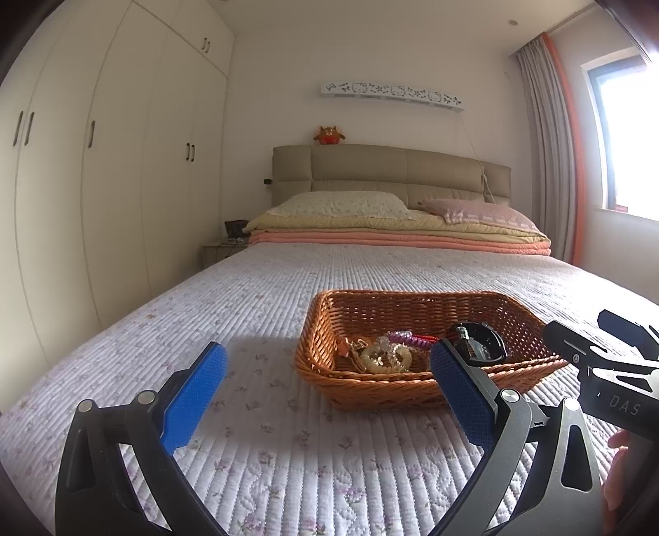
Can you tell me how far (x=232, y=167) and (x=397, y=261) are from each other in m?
1.664

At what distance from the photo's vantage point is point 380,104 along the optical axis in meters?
1.647

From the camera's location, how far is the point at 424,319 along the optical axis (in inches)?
12.95

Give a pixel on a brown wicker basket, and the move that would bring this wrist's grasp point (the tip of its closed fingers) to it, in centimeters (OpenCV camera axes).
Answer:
[412,390], offset (6.0, 5.0, 3.2)

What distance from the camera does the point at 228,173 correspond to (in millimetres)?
1861

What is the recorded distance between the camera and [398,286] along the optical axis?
55.9cm

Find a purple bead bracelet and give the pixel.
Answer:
(402, 336)

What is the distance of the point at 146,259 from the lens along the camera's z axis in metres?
1.111

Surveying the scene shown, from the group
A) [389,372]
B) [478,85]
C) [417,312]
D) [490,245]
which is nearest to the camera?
[389,372]

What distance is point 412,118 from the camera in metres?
1.656

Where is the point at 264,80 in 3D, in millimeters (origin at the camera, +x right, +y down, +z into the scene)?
(-554, -1625, 1635)

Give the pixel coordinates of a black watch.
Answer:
(480, 344)

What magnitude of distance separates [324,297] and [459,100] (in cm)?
216.1

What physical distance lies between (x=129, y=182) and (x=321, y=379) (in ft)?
4.399

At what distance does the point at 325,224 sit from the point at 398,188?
75.1cm

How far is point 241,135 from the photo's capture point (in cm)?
177.6

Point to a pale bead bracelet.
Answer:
(385, 357)

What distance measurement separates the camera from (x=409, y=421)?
19.2 centimetres

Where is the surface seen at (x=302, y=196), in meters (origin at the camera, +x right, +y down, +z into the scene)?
(-0.151, -0.420, 1.355)

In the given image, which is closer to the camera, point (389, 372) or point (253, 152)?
point (389, 372)
